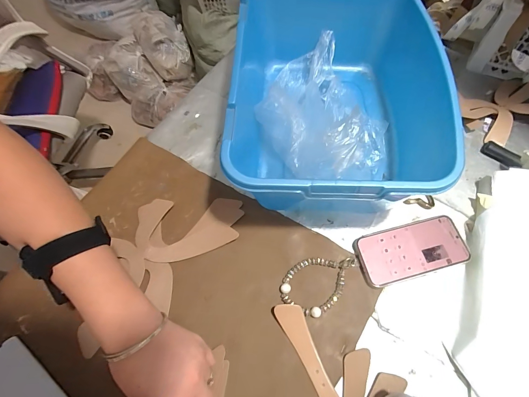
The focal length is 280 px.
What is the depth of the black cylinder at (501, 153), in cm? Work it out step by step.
Opposite edges: (481, 146), (522, 166)
True span across the view ≈ 7.8 cm
Apparent span = sqrt((522 - 481)^2 + (166 - 146)^2) = 46 px
Distance from the camera = focal length * true span / apparent span = 280 * 7.8 / 46 = 47.5 cm
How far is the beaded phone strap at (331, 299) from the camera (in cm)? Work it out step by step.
Opposite edges: (282, 301), (356, 259)
True span across the view ≈ 12.0 cm
Apparent span = sqrt((356 - 282)^2 + (301 - 259)^2) = 85 px
Distance from the camera = focal length * true span / apparent span = 280 * 12.0 / 85 = 39.5 cm
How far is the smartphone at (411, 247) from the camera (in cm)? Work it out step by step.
Opposite edges: (360, 266), (460, 235)
True span across the view ≈ 15.5 cm
Apparent span = sqrt((460 - 360)^2 + (266 - 235)^2) = 105 px
Distance from the camera = focal length * true span / apparent span = 280 * 15.5 / 105 = 41.3 cm
